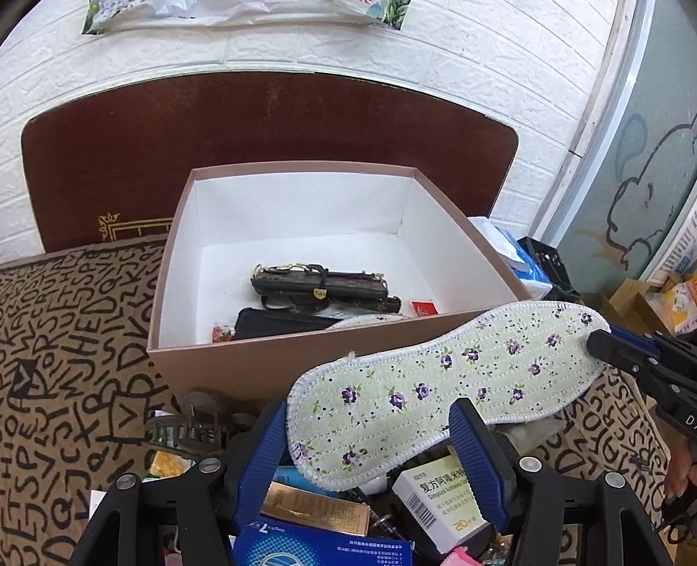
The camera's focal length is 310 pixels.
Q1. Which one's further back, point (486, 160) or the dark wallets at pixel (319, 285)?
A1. point (486, 160)

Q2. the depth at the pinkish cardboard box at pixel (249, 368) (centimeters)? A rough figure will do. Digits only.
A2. 18

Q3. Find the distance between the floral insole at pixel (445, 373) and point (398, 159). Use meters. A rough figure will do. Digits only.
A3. 0.38

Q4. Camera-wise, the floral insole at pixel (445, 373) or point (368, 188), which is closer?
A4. floral insole at pixel (445, 373)

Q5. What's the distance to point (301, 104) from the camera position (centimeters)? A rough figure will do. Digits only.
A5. 37

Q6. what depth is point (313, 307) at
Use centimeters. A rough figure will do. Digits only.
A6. 32

